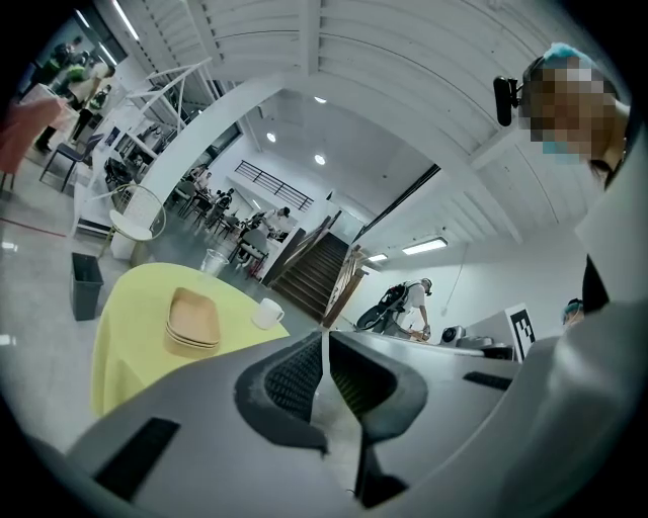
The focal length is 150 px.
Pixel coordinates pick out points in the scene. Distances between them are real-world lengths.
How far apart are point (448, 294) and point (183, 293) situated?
2912mm

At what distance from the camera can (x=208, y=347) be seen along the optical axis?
0.222m

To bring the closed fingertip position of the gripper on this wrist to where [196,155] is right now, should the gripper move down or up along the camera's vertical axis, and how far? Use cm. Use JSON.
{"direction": "up", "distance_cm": 108.7}

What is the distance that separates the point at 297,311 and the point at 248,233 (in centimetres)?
154.1

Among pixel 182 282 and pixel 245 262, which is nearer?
pixel 182 282

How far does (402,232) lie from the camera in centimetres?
310.5

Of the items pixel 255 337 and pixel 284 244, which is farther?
pixel 284 244

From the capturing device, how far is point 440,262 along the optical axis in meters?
2.548

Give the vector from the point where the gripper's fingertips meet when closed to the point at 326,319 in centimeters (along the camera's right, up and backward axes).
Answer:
(5.9, -103.5, -256.2)

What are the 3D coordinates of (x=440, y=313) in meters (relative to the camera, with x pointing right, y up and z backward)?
(1.809, -0.825, -1.936)

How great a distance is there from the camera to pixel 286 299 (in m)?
2.746

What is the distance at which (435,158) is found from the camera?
118.1 centimetres

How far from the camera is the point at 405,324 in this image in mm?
2267

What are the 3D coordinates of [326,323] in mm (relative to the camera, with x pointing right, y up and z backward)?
(67, -1163, -2660)

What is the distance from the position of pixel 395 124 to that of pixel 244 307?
1.937 m

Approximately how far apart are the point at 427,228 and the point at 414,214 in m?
0.457

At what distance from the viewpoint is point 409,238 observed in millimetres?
3166

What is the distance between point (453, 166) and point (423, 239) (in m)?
1.972

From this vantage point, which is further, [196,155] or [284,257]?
[284,257]

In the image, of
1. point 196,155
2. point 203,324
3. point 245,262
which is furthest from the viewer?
point 245,262

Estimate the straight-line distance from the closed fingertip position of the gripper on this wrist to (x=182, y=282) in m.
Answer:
0.554

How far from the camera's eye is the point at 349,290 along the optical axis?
8.879 feet

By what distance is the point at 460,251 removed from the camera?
2170 millimetres

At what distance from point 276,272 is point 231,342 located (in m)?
2.519

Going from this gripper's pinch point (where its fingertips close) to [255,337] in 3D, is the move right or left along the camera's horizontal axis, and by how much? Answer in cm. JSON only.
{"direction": "left", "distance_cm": 22.2}

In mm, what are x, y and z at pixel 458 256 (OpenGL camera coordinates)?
(2369, 54, -2169)

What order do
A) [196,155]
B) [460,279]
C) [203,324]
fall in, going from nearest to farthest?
[203,324], [196,155], [460,279]
